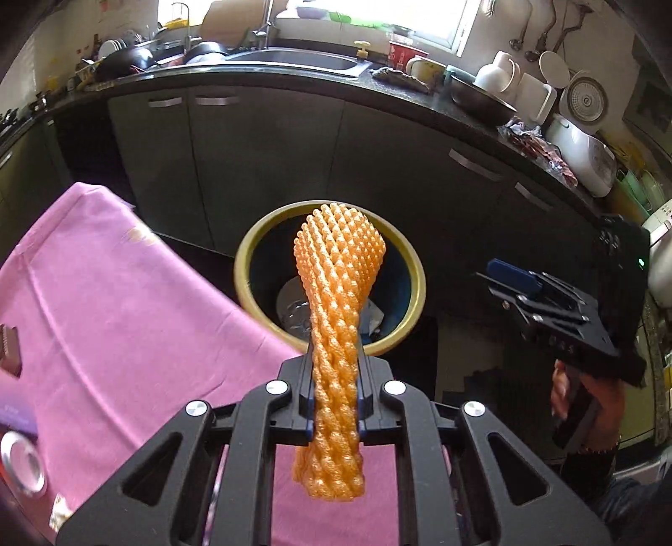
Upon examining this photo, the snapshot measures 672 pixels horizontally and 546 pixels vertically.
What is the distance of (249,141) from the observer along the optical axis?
0.56m

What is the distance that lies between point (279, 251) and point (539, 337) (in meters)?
0.33

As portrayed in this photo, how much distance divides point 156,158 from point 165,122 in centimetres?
16.2

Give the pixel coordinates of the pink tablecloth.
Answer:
(105, 303)

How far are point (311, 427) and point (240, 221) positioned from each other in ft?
2.72

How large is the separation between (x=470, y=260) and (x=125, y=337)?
2.634 ft

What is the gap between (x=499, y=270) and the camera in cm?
21.7

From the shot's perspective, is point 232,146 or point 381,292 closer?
point 381,292

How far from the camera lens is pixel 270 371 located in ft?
0.60

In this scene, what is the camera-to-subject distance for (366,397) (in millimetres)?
74

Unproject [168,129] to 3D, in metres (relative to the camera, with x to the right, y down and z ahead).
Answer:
(-0.480, -0.422, 0.548)

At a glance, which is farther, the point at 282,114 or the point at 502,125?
the point at 502,125

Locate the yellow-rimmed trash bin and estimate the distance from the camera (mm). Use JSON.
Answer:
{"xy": [248, 269], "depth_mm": 291}

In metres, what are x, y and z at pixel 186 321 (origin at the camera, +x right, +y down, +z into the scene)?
(-0.123, 0.039, 0.190)

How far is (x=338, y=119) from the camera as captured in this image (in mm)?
478

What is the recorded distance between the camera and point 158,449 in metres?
0.04

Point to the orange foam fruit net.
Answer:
(338, 294)

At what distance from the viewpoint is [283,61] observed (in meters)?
0.66

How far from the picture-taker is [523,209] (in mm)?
508

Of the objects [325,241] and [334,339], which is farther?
[325,241]
